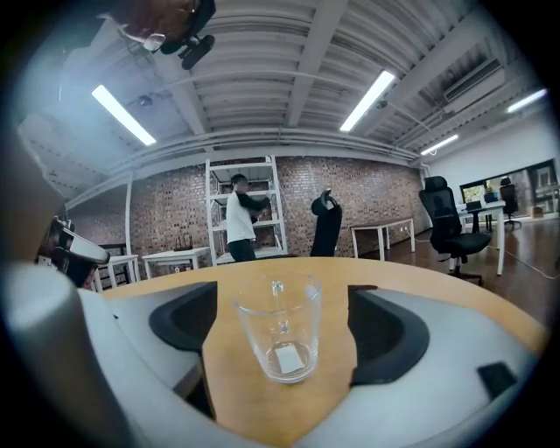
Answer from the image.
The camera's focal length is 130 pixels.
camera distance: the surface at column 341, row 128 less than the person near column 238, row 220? No
